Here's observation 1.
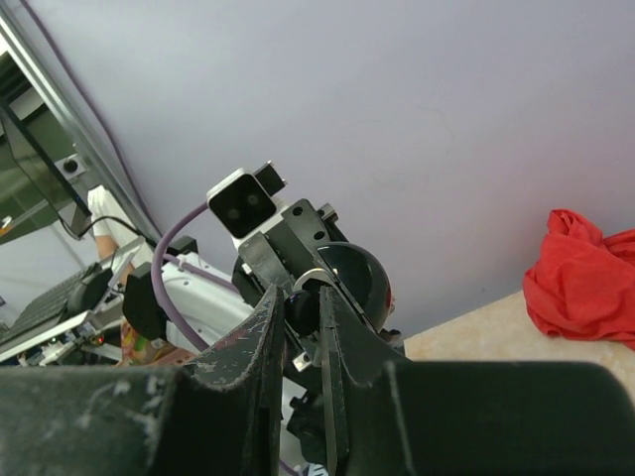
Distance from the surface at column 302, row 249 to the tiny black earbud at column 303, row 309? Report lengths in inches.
4.8 in
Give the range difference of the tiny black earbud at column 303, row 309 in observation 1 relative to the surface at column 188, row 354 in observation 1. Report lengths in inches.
-26.8 in
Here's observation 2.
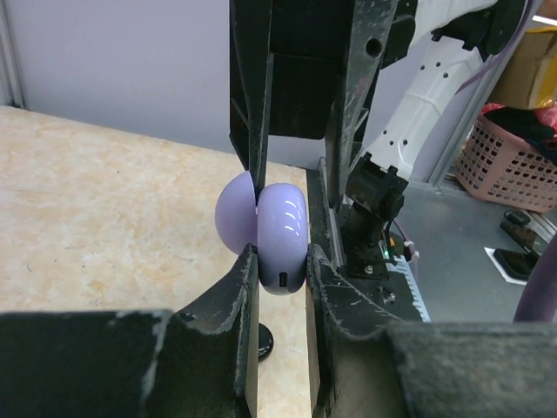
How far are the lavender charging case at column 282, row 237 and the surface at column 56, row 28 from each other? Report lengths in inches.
33.3 in
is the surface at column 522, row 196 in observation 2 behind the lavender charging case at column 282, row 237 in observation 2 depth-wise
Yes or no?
yes
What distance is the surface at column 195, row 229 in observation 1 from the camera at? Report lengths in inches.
30.5 in
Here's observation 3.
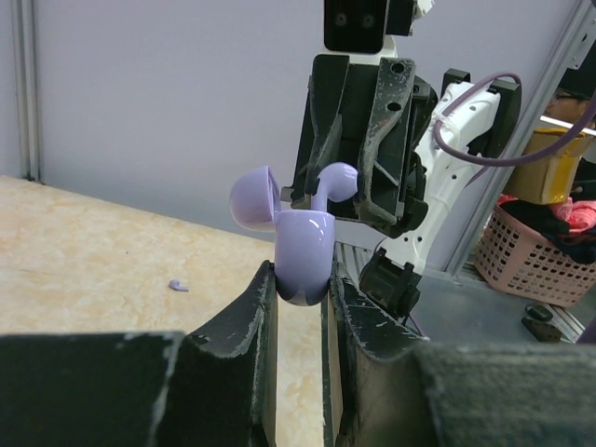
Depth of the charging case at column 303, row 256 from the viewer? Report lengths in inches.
4.6 in
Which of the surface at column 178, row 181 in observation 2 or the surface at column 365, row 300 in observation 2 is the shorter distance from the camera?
the surface at column 365, row 300 in observation 2
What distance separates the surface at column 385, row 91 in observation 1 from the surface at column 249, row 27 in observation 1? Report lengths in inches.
9.5 in
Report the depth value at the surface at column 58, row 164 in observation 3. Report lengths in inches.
32.8 in
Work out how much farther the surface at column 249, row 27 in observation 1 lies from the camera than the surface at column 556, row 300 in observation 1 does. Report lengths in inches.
3.3 in
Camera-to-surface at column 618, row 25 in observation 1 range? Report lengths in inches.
22.1 in
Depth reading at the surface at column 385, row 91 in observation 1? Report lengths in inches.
24.7 in
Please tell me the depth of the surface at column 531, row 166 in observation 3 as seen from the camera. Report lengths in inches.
30.1 in
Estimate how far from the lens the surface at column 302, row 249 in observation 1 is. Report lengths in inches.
10.0 in
